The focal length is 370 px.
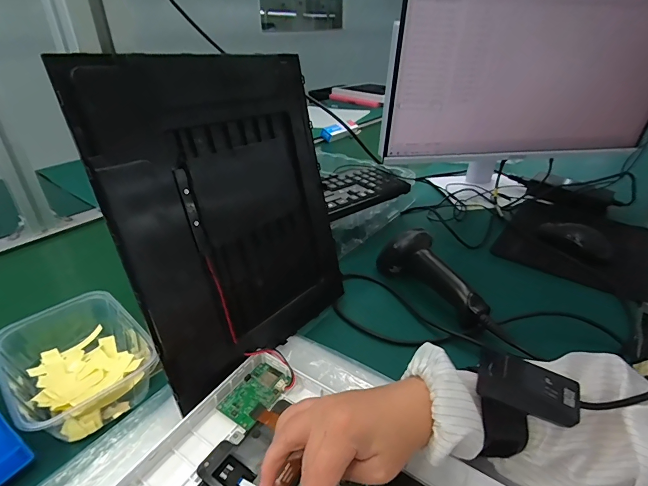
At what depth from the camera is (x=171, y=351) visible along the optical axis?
304 millimetres

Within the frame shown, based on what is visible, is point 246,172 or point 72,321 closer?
point 246,172

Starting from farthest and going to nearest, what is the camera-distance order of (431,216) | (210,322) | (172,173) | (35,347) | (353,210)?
(431,216)
(353,210)
(35,347)
(210,322)
(172,173)

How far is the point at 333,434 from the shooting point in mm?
239

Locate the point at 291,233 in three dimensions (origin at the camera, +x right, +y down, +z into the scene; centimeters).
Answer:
(-3.6, -1.1, 41.5)

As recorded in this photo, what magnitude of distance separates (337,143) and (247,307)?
88.1cm

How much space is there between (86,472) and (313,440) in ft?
0.624

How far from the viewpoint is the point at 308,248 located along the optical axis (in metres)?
0.438

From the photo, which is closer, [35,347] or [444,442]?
[444,442]

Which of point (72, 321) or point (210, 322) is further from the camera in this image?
point (72, 321)

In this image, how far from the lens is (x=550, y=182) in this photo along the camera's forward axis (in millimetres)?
758

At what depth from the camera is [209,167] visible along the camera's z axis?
0.324 metres

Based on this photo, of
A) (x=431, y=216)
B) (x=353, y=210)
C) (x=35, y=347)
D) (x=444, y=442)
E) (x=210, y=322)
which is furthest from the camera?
(x=431, y=216)

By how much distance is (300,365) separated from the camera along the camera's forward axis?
15.10 inches

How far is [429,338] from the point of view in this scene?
439mm

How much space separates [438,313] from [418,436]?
0.761ft

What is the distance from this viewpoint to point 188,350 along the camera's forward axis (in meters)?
0.315

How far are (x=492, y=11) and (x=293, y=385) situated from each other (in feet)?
2.031

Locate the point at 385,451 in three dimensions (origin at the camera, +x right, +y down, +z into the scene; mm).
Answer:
(41, 137, 244)

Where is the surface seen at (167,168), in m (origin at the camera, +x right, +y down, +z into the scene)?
(-0.123, -0.059, 0.292)

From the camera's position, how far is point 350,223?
65.2cm

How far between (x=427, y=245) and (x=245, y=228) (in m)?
0.260

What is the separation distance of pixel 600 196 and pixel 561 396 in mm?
641
